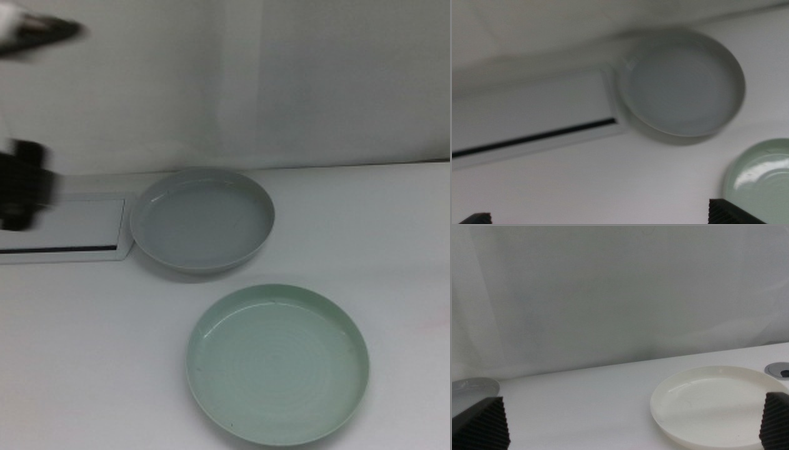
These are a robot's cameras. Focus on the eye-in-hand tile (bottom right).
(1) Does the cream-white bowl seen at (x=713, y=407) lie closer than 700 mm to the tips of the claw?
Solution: yes
